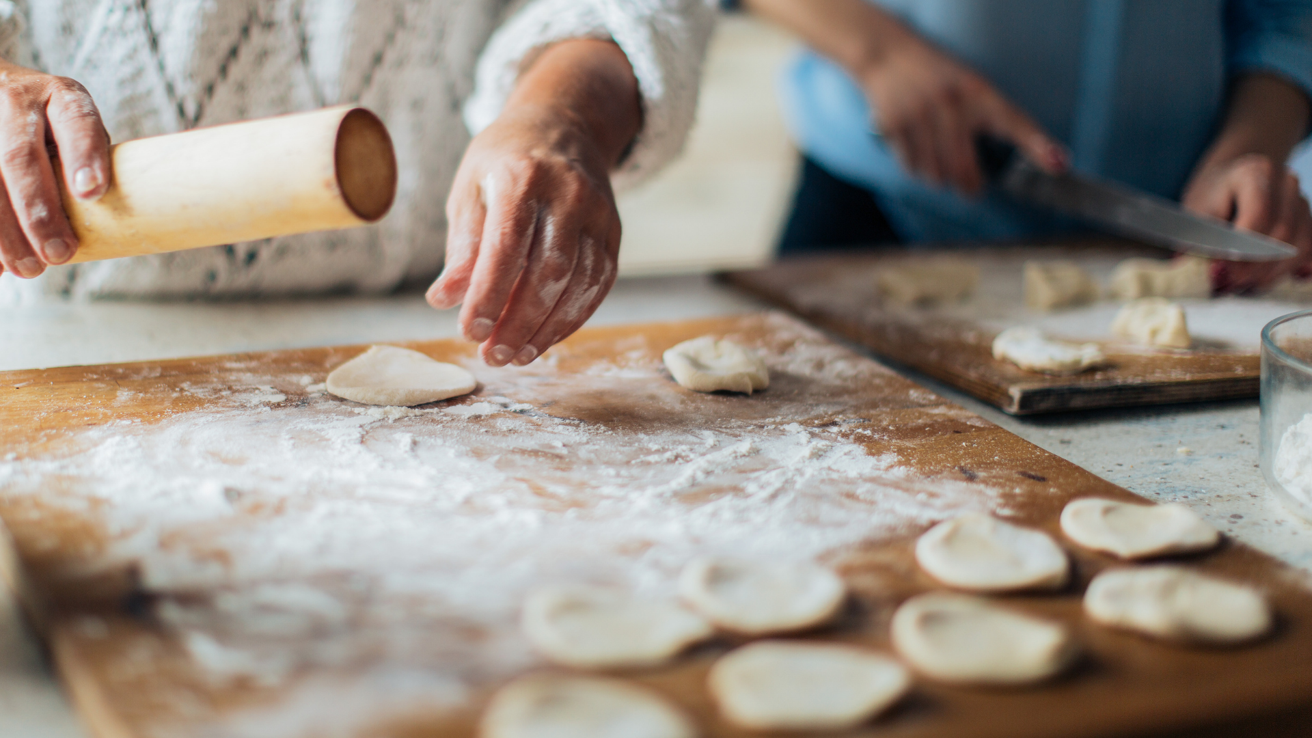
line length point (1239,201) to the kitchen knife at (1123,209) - 94 millimetres
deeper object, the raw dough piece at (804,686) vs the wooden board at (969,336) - the wooden board
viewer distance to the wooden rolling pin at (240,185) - 585 millimetres
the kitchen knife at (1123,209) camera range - 931 millimetres
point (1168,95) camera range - 1036 millimetres
